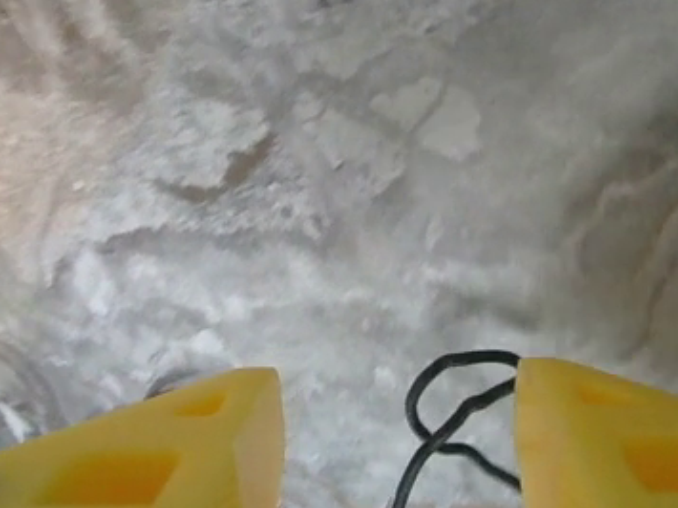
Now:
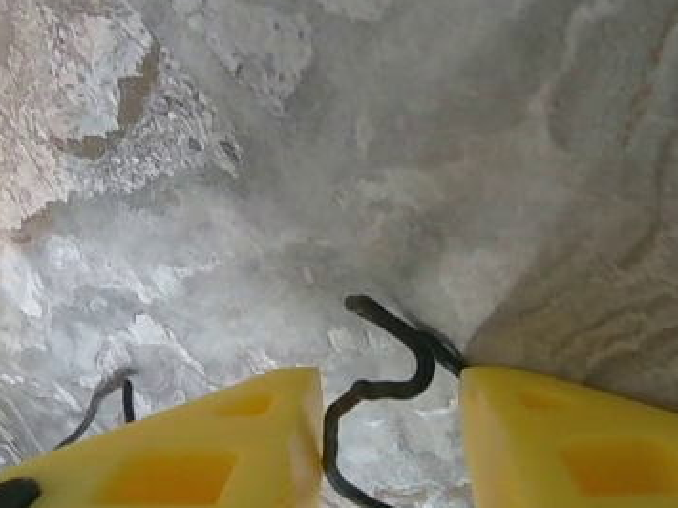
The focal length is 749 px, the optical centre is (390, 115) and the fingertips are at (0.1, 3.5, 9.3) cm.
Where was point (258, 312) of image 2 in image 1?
[315, 345]
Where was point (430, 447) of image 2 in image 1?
[444, 471]
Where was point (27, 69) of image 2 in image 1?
[148, 125]
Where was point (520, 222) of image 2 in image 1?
[545, 317]
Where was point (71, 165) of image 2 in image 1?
[169, 204]
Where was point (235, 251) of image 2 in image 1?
[305, 296]
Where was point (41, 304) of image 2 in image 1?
[108, 305]
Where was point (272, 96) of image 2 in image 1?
[362, 192]
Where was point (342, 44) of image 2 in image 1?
[428, 169]
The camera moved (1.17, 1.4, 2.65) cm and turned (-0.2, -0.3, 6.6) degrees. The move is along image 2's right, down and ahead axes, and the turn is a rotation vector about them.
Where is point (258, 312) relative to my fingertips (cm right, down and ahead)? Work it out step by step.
In image 1: (315, 345)
Lens distortion: small
Corrected for the turn = (315, 345) rotated by (0.2, 0.3, -6.6) degrees = (346, 349)
Shift in x = 346 - 258 = 88 px
Pixels from centre = 346 - 390 = -44 px
Depth = (focal length * move right - pixels from centre * move ahead) / shift = (749 * 1.17 - (-44) * 2.65) / 88 = (876.33 - (-116.6)) / 88 = 992.93 / 88 = 11.3 cm
Right of the camera = (x - centre x) * depth / focal length = (258 - 390) * 11.3 / 749 = -2.0 cm
Down from the camera = (y - centre y) * depth / focal length = (312 - 115) * 11.3 / 749 = 3.0 cm
From the fingertips = (right, down, depth) - fingertips = (-2.0, 3.0, 11.3) - (0.1, 3.5, 9.3) = (-2.1, -0.5, 2.0) cm
Between the fingers? no
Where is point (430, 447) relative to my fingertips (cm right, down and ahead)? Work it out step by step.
In image 1: (444, 471)
Lens distortion: small
Corrected for the turn = (444, 471) rotated by (0.2, 0.3, -6.6) degrees = (488, 459)
Shift in x = 488 - 430 = 58 px
Pixels from centre = 488 - 390 = 98 px
Depth = (focal length * move right - pixels from centre * move ahead) / shift = (749 * 1.17 - 98 * 2.65) / 58 = (876.33 - 259.7) / 58 = 616.63 / 58 = 10.6 cm
Right of the camera = (x - centre x) * depth / focal length = (430 - 390) * 10.6 / 749 = 0.6 cm
Down from the camera = (y - centre y) * depth / focal length = (447 - 115) * 10.6 / 749 = 4.7 cm
From the fingertips = (right, down, depth) - fingertips = (0.6, 4.7, 10.6) - (0.1, 3.5, 9.3) = (0.5, 1.2, 1.3) cm
Between the fingers? maybe
